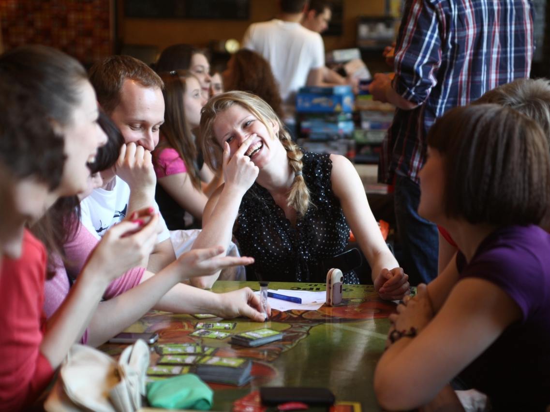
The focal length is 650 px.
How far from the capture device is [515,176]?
1.18 meters

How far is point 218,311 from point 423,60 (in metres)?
1.61

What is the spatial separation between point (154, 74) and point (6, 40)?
6.18 m

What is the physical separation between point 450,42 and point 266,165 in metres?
1.10

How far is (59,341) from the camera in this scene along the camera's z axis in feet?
3.81

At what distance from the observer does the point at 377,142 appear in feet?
16.9

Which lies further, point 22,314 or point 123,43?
point 123,43

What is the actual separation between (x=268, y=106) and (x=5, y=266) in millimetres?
1449

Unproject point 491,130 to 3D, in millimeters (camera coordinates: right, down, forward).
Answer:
(395, -138, 1190)

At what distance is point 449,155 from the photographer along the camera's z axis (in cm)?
123

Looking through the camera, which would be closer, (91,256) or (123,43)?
(91,256)

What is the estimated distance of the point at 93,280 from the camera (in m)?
1.20

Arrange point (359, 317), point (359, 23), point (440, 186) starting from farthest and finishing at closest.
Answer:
1. point (359, 23)
2. point (359, 317)
3. point (440, 186)

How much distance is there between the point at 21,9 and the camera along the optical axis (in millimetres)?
7548

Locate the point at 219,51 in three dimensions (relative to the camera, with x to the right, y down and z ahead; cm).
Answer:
(-61, -170, 714)

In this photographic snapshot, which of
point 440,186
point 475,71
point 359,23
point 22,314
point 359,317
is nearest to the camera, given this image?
point 22,314

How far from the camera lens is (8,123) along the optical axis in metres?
0.88

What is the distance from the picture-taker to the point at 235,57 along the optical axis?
4.46 metres

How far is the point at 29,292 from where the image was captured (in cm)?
108

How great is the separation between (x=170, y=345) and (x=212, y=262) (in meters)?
0.20

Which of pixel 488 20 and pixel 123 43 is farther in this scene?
pixel 123 43

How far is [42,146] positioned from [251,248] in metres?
1.43

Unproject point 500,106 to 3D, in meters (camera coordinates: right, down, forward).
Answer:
(0.44, -0.20, 1.28)
